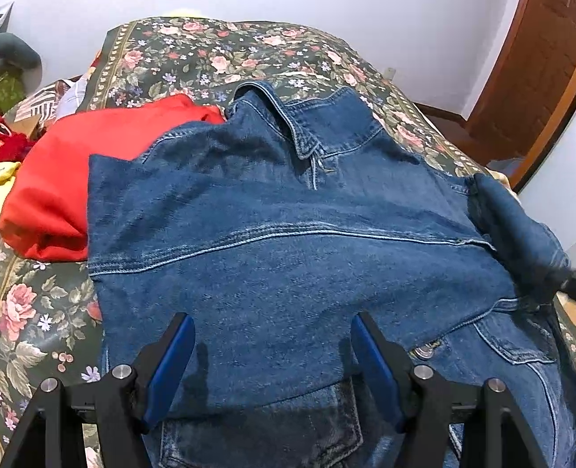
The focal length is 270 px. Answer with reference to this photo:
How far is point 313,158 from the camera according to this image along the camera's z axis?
265mm

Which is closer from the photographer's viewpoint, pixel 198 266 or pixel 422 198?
pixel 198 266

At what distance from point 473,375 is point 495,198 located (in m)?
0.219

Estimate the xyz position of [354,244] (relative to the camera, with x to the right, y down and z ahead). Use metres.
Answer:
(0.048, 0.007, 0.191)

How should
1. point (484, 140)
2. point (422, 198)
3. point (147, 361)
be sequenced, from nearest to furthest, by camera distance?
1. point (147, 361)
2. point (422, 198)
3. point (484, 140)

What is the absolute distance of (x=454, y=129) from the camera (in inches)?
69.26

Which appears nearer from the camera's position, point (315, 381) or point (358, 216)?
point (315, 381)

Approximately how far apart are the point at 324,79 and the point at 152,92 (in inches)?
12.78

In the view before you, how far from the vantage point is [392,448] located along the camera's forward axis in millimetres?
94

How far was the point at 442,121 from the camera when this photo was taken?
1.786 meters

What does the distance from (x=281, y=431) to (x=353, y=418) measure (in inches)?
1.46

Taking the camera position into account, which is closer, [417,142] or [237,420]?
[237,420]

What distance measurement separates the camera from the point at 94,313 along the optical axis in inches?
7.08

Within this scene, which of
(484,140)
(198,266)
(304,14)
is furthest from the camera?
(484,140)

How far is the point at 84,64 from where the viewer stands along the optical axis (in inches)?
37.96

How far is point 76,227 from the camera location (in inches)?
7.56

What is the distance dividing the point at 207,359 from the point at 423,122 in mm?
616

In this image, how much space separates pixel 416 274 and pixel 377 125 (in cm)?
19.7

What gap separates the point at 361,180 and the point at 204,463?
0.280 meters

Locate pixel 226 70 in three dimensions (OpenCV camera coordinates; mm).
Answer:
(-128, -357, 504)

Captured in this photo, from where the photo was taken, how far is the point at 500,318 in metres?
0.167

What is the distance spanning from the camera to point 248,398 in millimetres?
125

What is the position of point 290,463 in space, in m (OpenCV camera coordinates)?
(0.003, 0.105, 0.092)
